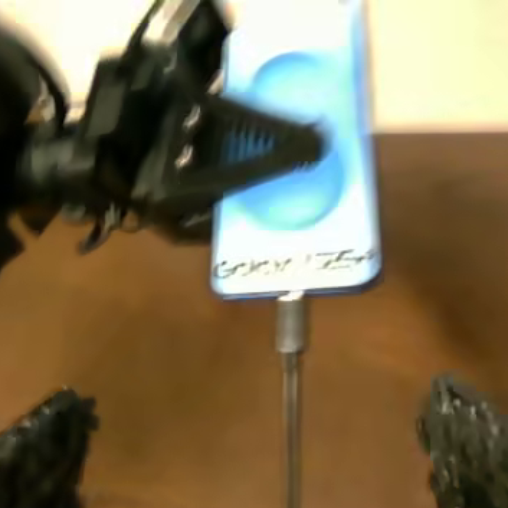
Gripper-frame vertical error to the phone located at (298, 177)?
up by 0.6in

lateral delta fingertips to the charger located at (288, 330)
[a] left by 0.8in
[b] right by 0.8in
b

how far till the fingertips are even with the charger located at (288, 330)
[a] 14.2in
[b] 7.6in
[c] 4.0in
c

How far must I translate sideways so my jaws align with the phone located at (298, 177)?
[a] right by 1.0in
[b] left by 1.0in
a

